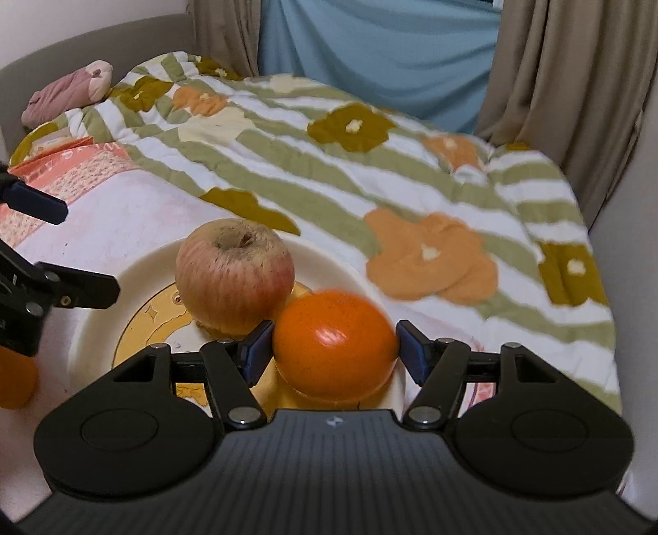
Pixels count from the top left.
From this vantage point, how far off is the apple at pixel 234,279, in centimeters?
15.2 cm.
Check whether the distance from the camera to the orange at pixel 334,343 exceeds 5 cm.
Yes
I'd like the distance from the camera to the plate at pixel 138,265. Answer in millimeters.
185 mm, roughly.
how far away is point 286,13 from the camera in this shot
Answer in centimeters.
116.6 cm from the camera.
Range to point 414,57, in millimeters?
I'd estimate 1089 mm.
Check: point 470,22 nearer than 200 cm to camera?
Yes
